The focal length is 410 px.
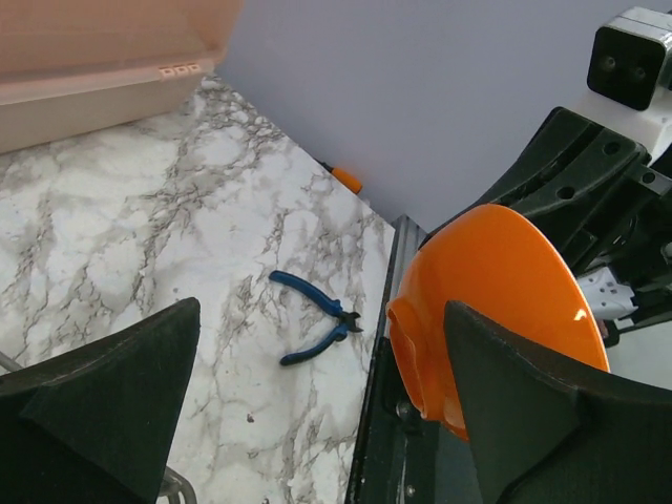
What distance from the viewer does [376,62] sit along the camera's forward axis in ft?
2.09

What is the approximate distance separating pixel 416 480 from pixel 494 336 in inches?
19.82

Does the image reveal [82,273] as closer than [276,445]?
Yes

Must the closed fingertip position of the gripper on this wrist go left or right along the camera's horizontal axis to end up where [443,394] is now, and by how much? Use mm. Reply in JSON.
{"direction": "right", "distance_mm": 48}

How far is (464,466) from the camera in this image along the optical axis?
1.959 feet

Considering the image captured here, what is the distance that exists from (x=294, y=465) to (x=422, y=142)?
54.0cm

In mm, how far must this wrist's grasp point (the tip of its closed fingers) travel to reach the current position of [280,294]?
388

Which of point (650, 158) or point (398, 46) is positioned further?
point (398, 46)

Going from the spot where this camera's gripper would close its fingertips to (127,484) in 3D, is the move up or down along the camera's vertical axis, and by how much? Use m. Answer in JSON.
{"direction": "down", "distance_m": 0.037}

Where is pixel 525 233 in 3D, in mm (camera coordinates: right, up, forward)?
(70, 9, 154)

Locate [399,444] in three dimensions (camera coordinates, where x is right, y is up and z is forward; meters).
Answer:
(0.079, -0.246, 0.536)

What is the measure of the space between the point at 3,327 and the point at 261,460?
0.840 feet

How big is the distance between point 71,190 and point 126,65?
5.39 inches

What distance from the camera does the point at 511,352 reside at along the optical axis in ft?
0.31

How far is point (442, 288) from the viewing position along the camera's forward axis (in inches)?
6.43

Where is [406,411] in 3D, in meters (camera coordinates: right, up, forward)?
(0.093, -0.212, 0.565)

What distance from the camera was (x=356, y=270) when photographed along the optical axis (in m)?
0.66

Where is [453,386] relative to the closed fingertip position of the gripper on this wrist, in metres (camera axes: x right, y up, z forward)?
(0.050, -0.031, 0.009)

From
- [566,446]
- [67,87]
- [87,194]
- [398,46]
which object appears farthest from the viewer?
[398,46]

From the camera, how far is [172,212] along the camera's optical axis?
0.48 metres

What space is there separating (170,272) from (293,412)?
205 millimetres

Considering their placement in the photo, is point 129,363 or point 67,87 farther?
point 67,87

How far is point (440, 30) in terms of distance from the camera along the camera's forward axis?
58.9cm

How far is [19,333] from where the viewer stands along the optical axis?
32.9 centimetres

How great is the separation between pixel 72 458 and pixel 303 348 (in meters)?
0.44

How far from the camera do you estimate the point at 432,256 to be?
175 mm

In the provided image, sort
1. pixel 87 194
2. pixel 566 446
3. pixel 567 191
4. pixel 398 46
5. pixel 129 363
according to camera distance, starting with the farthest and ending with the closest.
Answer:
pixel 398 46, pixel 87 194, pixel 567 191, pixel 129 363, pixel 566 446
